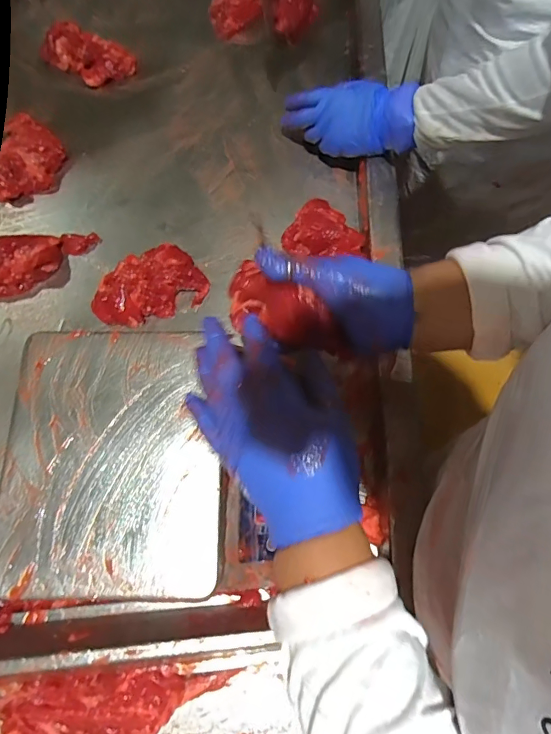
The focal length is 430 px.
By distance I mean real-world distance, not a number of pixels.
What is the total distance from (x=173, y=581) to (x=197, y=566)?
21 millimetres

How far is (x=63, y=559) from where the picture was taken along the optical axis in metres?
0.345

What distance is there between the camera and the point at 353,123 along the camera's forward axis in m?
0.539

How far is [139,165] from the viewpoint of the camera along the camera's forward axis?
2.049 feet

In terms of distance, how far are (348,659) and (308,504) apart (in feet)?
0.267

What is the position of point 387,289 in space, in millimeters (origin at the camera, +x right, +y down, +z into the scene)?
(90, -62, 348)

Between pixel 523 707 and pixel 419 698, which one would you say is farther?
pixel 419 698

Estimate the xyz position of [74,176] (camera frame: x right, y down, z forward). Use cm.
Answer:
(-28.6, -27.1, 61.7)

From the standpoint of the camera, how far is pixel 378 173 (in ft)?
1.849

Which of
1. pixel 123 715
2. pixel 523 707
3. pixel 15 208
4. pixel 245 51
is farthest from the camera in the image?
pixel 245 51

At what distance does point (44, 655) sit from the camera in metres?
0.382

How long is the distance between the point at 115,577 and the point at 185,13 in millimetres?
821

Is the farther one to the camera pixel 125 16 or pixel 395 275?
pixel 125 16

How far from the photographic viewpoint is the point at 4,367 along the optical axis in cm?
53.6

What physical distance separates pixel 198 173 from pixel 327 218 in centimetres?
21.0

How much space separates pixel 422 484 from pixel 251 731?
28.8 cm

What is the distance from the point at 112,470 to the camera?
0.369 metres

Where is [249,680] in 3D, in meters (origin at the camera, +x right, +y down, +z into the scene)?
(-0.026, 0.309, 0.428)

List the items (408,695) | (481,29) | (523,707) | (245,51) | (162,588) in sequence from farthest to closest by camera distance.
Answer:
(245,51) → (481,29) → (162,588) → (408,695) → (523,707)

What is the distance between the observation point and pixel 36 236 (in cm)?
57.8

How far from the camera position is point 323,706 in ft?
0.733

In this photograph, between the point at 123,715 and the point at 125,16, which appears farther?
the point at 125,16

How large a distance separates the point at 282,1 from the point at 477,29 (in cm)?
24.4
